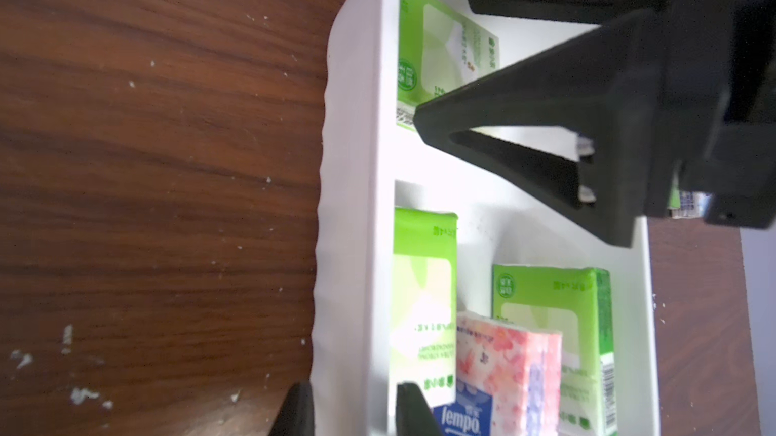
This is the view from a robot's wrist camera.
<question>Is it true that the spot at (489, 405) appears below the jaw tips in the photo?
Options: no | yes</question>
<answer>yes</answer>
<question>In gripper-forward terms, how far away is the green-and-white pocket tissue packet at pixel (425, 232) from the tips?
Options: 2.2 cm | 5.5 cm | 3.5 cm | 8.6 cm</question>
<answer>5.5 cm</answer>
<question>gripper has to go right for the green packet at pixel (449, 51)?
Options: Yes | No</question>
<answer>Yes</answer>
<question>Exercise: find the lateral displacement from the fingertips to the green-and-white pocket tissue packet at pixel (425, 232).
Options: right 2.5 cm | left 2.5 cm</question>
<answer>right 2.5 cm</answer>
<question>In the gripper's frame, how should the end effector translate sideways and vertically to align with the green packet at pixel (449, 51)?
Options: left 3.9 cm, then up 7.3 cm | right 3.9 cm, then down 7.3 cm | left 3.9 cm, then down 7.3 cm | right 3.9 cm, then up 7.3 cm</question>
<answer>right 3.9 cm, then up 7.3 cm</answer>
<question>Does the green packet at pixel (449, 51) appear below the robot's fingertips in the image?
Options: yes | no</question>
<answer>no</answer>
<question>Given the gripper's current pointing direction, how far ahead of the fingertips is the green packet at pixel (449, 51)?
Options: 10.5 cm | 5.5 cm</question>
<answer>10.5 cm</answer>
